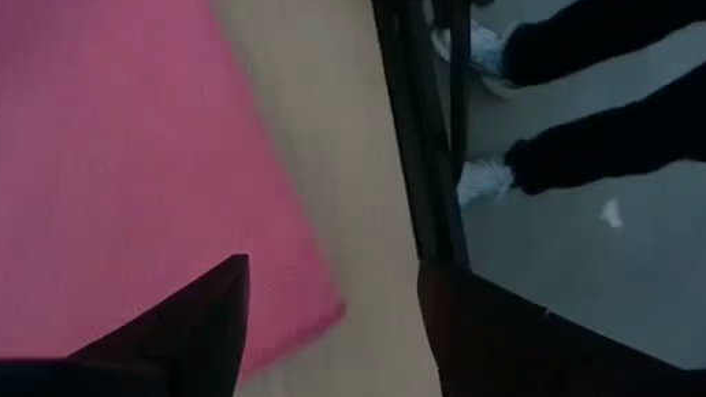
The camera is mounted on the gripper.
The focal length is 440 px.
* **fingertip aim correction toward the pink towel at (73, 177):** Left by 8 cm, up by 2 cm.
